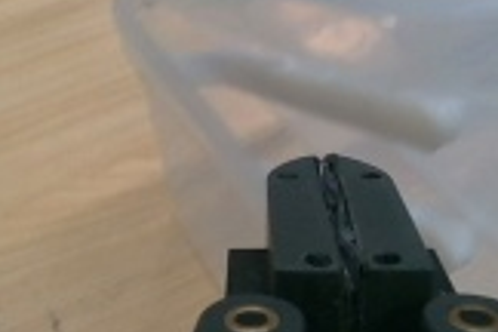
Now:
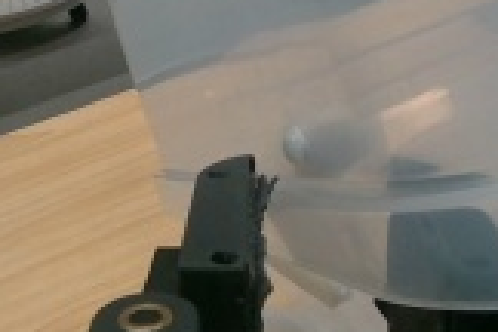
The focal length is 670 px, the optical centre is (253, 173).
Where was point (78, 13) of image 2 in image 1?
out of view
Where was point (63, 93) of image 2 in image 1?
out of view
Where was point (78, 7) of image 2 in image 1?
out of view
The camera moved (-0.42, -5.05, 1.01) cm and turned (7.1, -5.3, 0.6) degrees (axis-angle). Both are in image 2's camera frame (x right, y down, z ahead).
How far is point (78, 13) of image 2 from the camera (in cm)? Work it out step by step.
Same point in image 1: out of view, so can't triangulate
Depth by eye ≈ 192.8 cm
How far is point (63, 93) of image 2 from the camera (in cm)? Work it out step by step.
Same point in image 1: out of view, so can't triangulate
Depth by eye ≈ 163.1 cm
